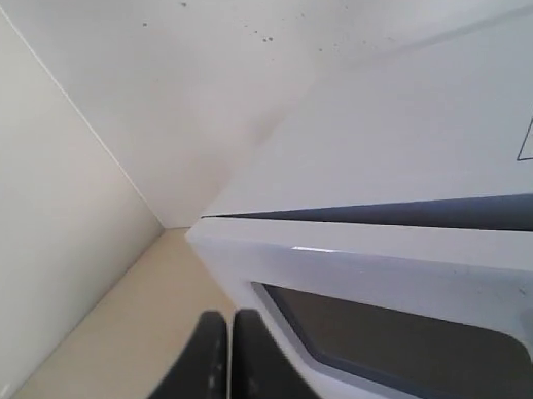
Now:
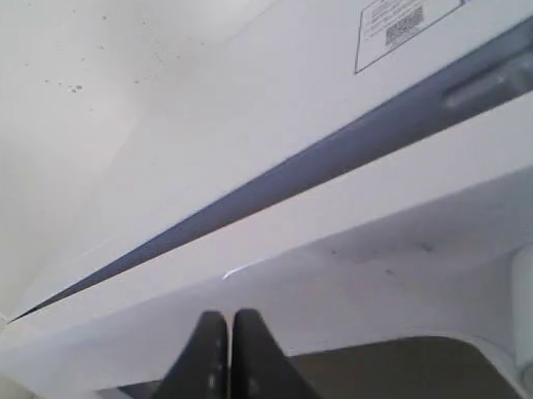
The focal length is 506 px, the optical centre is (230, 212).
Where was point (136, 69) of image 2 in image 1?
[324, 40]
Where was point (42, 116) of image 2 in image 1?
[231, 52]
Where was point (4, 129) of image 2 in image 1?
[196, 51]
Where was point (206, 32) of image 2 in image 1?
[396, 30]
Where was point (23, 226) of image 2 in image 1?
[179, 129]
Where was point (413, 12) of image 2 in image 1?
out of view
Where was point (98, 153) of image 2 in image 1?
[264, 94]
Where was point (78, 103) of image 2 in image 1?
[265, 51]
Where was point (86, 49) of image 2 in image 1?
[290, 13]
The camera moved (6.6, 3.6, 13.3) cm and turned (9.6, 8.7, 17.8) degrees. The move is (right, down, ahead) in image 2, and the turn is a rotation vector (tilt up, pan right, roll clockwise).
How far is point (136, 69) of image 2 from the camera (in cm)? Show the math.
Same point in image 1: (324, 40)
Lens distortion: small
Without the rotation = (324, 40) rotated by (-9.6, -8.7, -17.8) degrees = (204, 123)
Shift in x = 204 - 136 = 68 px
Pixels from centre = 204 - 230 = -26 px
Depth = (focal length * move right - pixels from centre * move ahead) / shift = (506 * 6.6 - (-26) * 13.3) / 68 = (3339.6 - (-345.8)) / 68 = 3685.4 / 68 = 54.2 cm
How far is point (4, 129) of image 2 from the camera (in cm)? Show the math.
Same point in image 1: (196, 51)
Lens distortion: small
Without the rotation = (196, 51) rotated by (-9.6, -8.7, -17.8) degrees = (86, 166)
Shift in x = 86 - 4 = 82 px
Pixels from centre = 86 - 230 = -144 px
Depth = (focal length * move right - pixels from centre * move ahead) / shift = (506 * 6.6 - (-144) * 13.3) / 82 = (3339.6 - (-1915.2)) / 82 = 5254.8 / 82 = 64.1 cm
